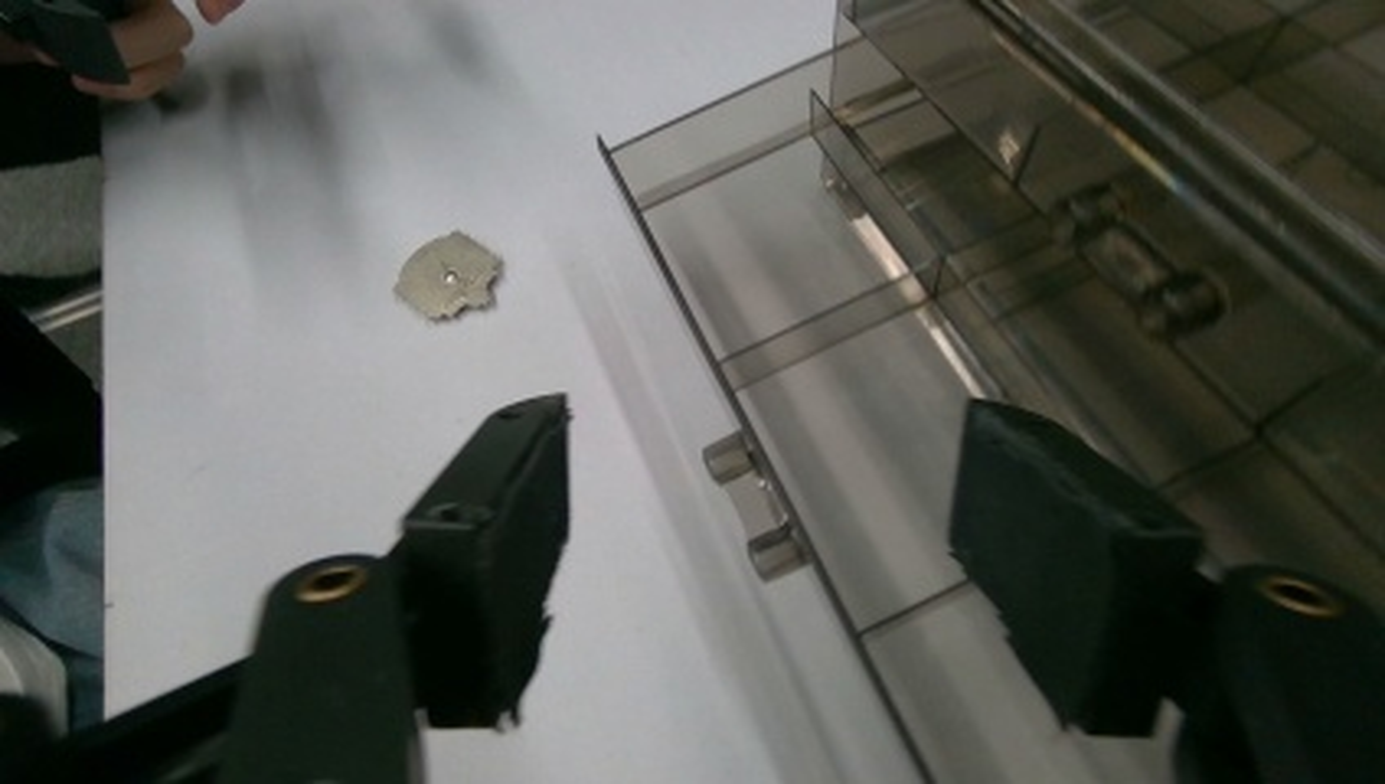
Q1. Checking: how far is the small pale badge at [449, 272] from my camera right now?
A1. 26.1 centimeters

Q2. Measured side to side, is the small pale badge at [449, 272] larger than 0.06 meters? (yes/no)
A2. No

